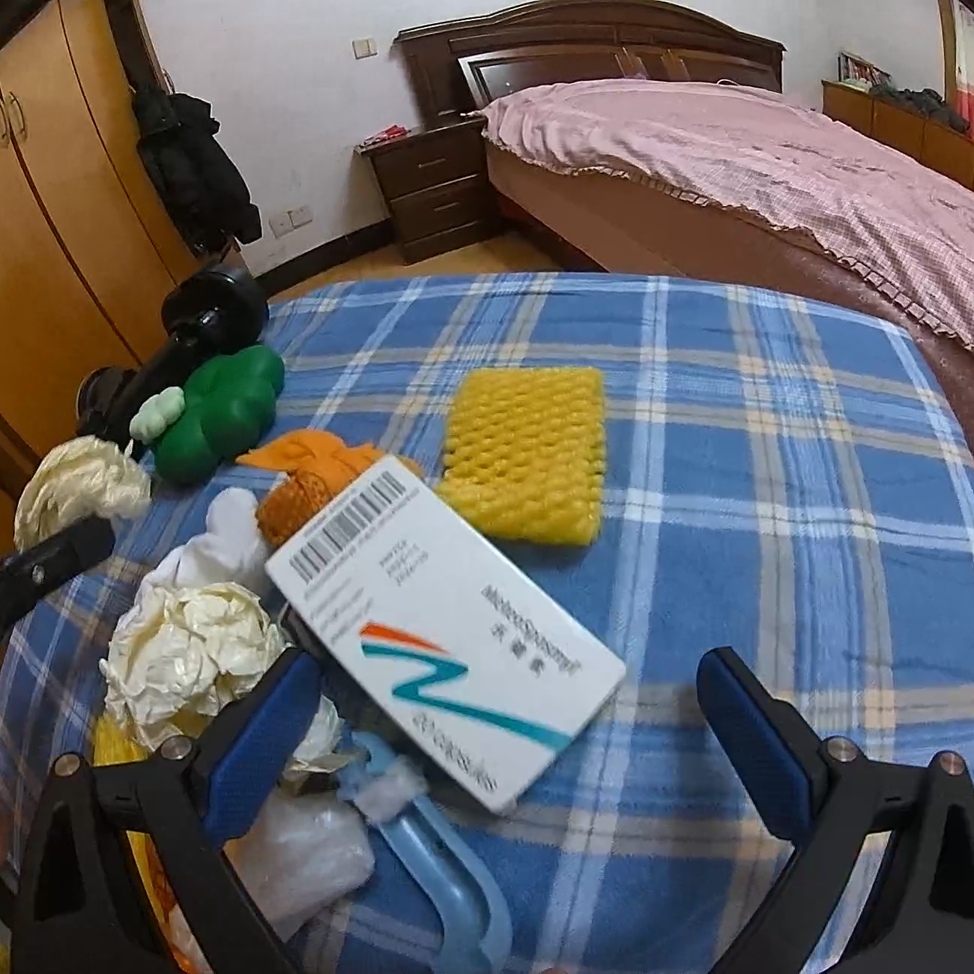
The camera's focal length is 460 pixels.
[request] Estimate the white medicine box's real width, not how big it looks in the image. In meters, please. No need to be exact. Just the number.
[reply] 0.05
